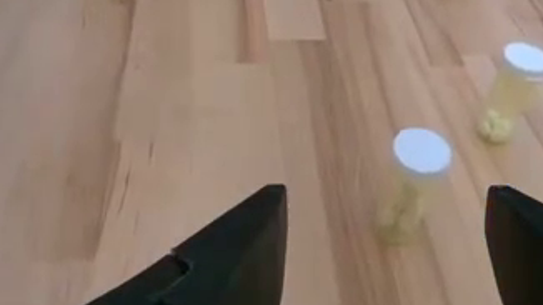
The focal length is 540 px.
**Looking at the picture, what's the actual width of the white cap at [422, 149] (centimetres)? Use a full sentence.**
The span of the white cap at [422, 149] from edge to edge is 3cm.

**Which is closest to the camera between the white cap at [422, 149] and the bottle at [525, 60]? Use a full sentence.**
Between the bottle at [525, 60] and the white cap at [422, 149], the nearer to the camera turns out to be the white cap.

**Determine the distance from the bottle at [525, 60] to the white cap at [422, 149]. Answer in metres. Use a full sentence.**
The 3D distance between the bottle at [525, 60] and the white cap at [422, 149] comes to 0.10m.

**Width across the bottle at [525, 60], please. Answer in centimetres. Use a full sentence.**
Width-wise, the bottle at [525, 60] comes in at 2cm.

